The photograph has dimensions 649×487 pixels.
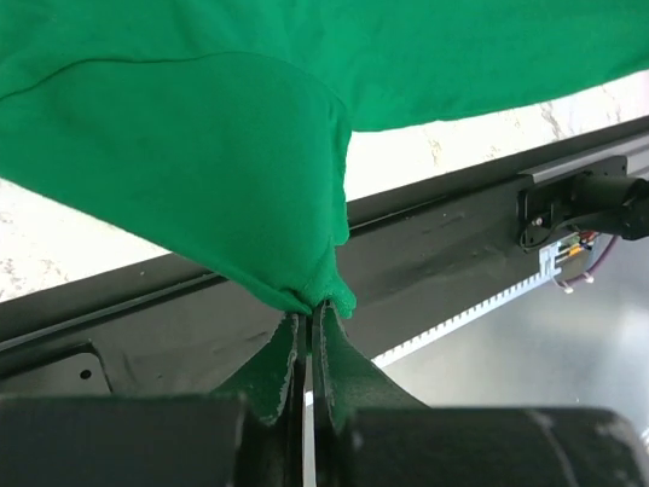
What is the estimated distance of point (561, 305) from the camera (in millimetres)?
577

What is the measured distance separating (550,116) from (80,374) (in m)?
0.484

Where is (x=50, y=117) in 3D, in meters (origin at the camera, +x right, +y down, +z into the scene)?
(-0.139, -0.064, 0.237)

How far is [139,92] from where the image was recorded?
0.814ft

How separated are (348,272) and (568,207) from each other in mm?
286

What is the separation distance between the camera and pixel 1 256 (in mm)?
252

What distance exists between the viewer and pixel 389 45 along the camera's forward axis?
1.035 ft

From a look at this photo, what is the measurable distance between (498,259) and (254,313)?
273 mm

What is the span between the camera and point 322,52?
0.968 ft

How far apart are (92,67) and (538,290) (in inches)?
19.50

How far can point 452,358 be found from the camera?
481 millimetres

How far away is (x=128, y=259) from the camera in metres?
0.289

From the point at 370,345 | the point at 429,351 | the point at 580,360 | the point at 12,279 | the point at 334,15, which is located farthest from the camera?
the point at 580,360

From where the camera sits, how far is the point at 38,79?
0.754 feet

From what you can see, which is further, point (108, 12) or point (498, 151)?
point (498, 151)

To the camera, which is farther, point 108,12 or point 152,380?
point 152,380

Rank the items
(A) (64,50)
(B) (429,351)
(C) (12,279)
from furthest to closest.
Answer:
(B) (429,351) > (C) (12,279) > (A) (64,50)

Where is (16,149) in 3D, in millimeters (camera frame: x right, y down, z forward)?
(-156, -48, 234)

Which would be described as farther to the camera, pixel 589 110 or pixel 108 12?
pixel 589 110

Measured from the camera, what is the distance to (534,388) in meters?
0.584

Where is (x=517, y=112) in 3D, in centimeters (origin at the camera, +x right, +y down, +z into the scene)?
(18.7, -12.7, 46.4)

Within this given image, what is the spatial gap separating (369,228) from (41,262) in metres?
0.235

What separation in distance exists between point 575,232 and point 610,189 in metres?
0.089
